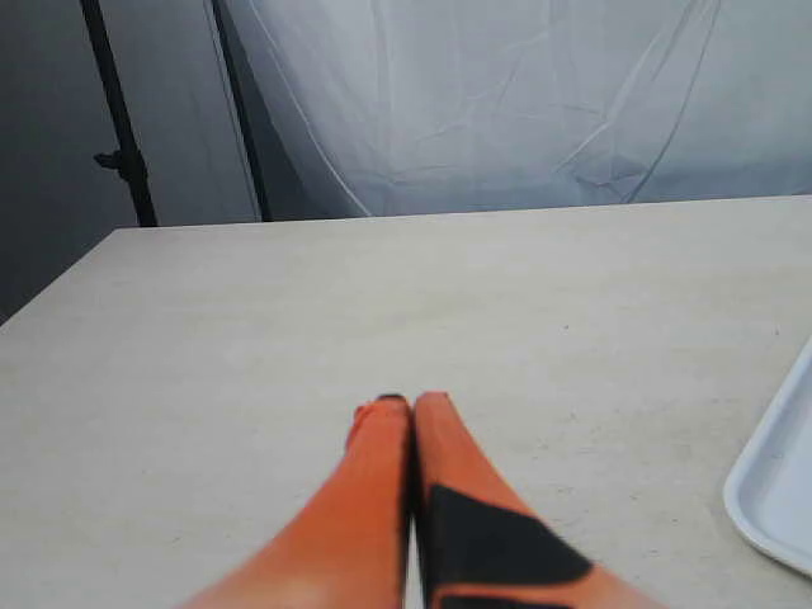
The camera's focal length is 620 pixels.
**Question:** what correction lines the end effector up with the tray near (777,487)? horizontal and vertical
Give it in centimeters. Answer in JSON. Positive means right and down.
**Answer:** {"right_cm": 20.4, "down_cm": 15.9}

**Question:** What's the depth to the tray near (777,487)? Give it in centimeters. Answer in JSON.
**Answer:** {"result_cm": 34.8}

